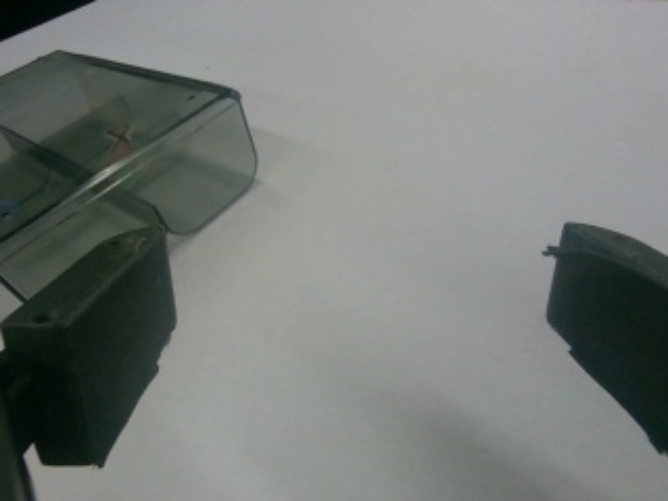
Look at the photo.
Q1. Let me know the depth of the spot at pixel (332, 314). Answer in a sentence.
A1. The camera sees the spot at pixel (332, 314) at a depth of 17.0cm.

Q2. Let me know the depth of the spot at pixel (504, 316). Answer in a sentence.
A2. The camera sees the spot at pixel (504, 316) at a depth of 15.7cm.

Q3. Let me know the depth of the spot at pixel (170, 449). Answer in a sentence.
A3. The camera sees the spot at pixel (170, 449) at a depth of 14.2cm.

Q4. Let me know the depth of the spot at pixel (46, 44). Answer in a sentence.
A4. The camera sees the spot at pixel (46, 44) at a depth of 48.5cm.

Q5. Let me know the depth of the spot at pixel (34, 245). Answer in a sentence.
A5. The camera sees the spot at pixel (34, 245) at a depth of 15.8cm.

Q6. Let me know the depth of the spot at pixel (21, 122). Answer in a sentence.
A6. The camera sees the spot at pixel (21, 122) at a depth of 29.5cm.

